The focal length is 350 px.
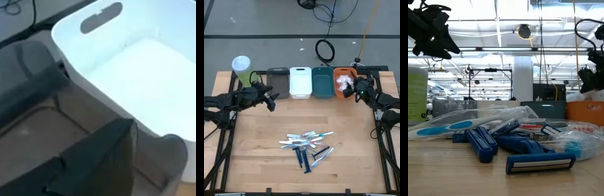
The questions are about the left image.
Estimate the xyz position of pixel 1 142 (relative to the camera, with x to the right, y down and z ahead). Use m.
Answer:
(-0.089, 0.041, 0.377)

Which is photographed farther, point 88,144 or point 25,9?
point 25,9

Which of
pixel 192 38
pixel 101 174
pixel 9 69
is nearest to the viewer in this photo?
pixel 101 174

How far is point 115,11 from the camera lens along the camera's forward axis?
393 millimetres

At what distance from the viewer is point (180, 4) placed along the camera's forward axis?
1.203 ft

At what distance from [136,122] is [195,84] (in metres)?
0.124

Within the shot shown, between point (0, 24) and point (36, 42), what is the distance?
1.675m

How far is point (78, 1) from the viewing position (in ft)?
6.482

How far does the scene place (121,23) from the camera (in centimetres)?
40.8

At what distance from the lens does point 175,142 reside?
10.01 inches

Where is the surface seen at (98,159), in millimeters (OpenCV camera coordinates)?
(1, 13, 77)

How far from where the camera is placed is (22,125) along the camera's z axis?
0.386 meters

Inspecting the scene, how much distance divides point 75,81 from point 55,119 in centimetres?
5.1

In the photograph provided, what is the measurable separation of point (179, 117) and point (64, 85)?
122mm

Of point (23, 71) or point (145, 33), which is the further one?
point (145, 33)

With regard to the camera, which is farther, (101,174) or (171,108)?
(171,108)

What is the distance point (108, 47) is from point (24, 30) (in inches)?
60.19

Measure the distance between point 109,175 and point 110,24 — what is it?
1.093 ft

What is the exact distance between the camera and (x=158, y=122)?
361 mm

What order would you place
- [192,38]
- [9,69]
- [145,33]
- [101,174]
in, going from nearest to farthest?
[101,174] < [9,69] < [192,38] < [145,33]

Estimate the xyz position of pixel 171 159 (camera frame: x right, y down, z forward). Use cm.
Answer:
(5.0, 4.2, 23.9)

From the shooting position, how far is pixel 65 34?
1.197ft

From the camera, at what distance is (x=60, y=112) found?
0.388 m
